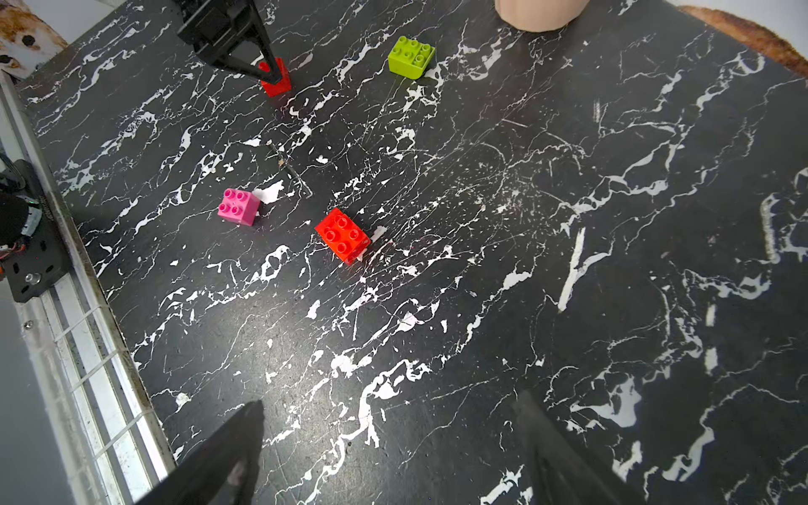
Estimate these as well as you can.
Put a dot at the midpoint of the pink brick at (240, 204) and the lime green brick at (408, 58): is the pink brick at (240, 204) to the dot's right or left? left
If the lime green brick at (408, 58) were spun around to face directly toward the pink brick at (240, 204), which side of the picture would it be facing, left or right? left
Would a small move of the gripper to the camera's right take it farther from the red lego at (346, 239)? yes
